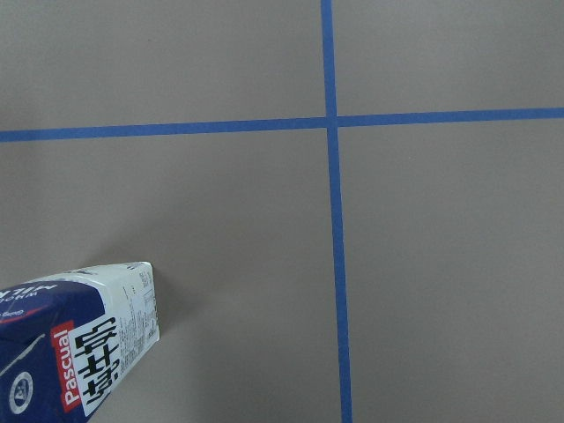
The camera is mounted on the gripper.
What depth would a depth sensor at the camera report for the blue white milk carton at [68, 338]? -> 227 millimeters
